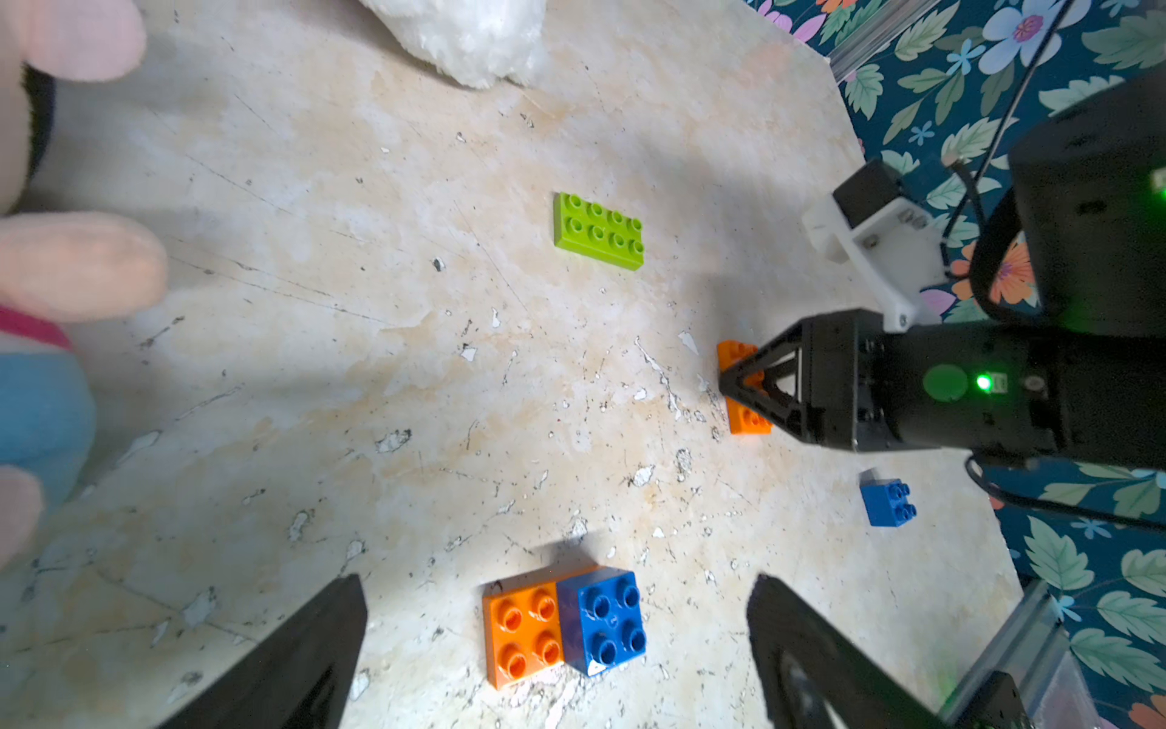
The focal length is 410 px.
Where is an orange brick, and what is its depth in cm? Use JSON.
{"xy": [524, 633], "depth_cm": 17.5}
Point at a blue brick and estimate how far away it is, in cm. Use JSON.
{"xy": [601, 621], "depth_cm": 17.3}
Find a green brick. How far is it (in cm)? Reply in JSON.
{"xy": [593, 231], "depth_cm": 25.2}
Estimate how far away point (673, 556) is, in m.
0.236
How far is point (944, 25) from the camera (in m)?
0.552
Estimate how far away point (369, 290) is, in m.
0.189
